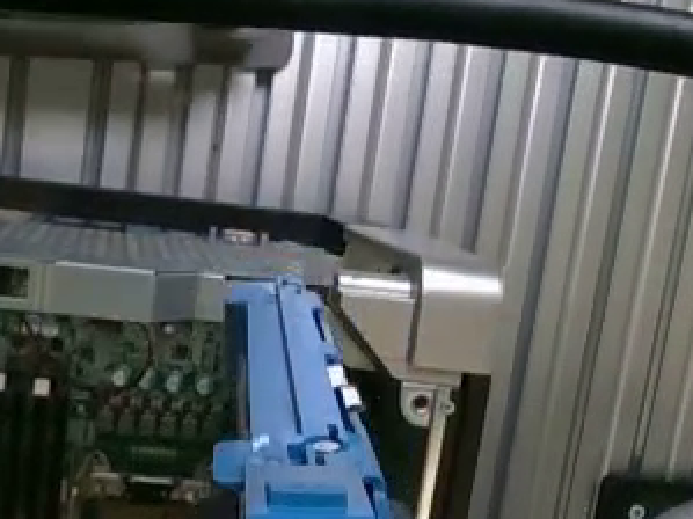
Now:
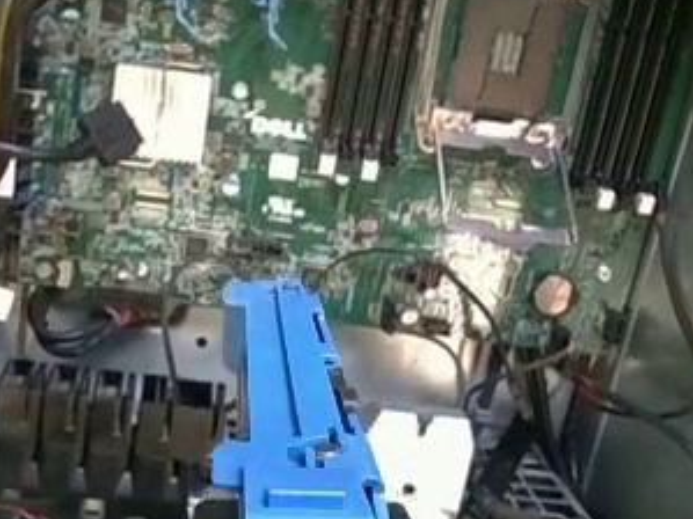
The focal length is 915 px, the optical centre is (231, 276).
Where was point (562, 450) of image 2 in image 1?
out of view
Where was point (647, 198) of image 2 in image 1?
out of view
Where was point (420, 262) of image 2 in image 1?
out of view
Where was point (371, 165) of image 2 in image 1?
out of view
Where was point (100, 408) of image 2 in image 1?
out of view
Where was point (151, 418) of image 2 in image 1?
out of view
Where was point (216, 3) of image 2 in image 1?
out of view
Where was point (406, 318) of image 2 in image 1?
out of view
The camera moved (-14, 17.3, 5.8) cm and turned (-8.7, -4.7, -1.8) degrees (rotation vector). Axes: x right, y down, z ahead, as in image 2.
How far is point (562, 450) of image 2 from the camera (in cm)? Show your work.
Same point in image 1: out of view, so can't triangulate
Depth ≈ 49.8 cm
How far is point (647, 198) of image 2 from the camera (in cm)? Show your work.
Same point in image 1: out of view, so can't triangulate
Depth ≈ 43.5 cm
